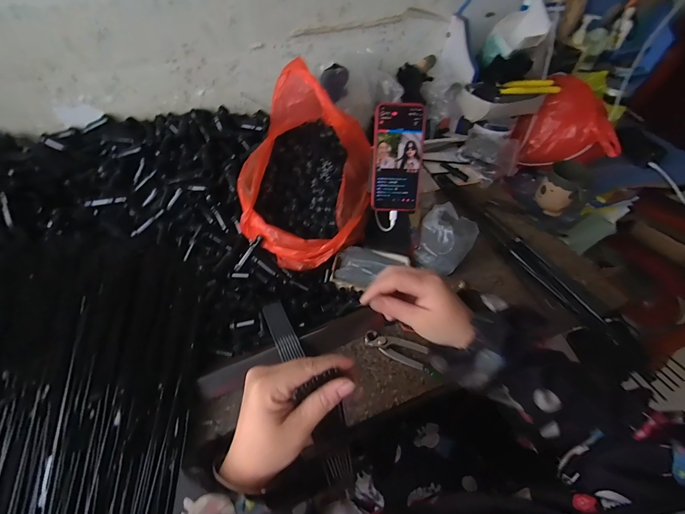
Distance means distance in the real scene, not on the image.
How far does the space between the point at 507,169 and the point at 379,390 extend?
61.6 cm

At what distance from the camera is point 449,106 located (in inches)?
31.72

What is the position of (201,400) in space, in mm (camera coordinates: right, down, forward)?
(-190, 193, 430)

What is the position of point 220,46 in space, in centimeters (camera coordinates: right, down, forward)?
(-23.7, -40.7, 62.5)

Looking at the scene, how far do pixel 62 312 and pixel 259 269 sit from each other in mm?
264

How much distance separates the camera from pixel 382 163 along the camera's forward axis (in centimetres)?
52.0

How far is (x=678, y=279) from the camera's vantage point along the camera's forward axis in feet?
3.854

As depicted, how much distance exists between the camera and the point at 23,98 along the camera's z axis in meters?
0.558

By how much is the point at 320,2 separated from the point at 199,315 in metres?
0.625

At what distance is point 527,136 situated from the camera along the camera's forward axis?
82.2 centimetres

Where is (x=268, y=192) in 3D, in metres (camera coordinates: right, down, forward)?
(-0.129, -0.112, 0.558)

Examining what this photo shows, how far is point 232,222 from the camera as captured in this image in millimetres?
558

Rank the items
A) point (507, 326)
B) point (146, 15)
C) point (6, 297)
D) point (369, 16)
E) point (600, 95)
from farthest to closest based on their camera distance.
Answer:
1. point (600, 95)
2. point (369, 16)
3. point (146, 15)
4. point (6, 297)
5. point (507, 326)

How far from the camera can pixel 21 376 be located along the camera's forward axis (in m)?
0.380

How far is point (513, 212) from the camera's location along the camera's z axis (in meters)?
0.690

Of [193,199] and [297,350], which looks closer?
[297,350]

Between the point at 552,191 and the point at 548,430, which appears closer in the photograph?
the point at 548,430

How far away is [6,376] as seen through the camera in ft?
1.242

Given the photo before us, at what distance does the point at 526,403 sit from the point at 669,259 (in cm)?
133.1

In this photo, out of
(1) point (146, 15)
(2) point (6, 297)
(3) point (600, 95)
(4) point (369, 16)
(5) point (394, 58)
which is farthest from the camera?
(3) point (600, 95)

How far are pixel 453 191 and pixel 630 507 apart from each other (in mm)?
583

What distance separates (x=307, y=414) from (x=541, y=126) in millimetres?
861

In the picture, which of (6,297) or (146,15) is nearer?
(6,297)
